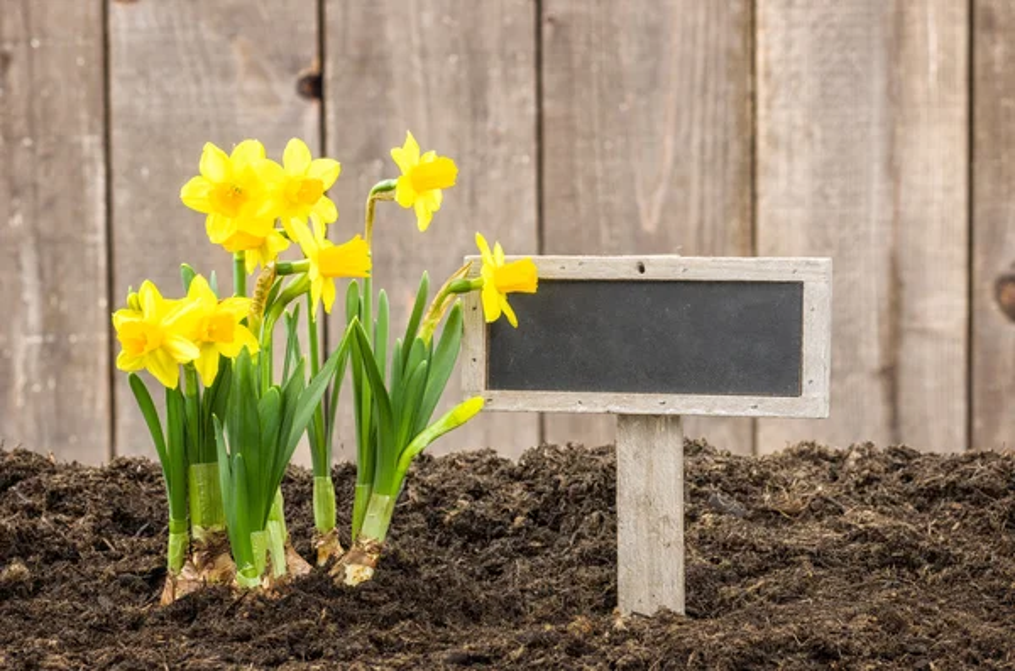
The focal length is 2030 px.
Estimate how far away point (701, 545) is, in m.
1.133
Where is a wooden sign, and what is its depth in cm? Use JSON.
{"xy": [658, 374], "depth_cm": 101.3}
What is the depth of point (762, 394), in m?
1.008
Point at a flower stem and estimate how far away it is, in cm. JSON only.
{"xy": [320, 409], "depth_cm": 105.2}
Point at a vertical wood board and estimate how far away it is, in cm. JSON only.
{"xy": [650, 514], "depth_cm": 103.4}
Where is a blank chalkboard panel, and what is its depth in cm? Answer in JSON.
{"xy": [653, 338], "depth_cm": 101.3}
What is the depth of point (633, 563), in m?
1.032
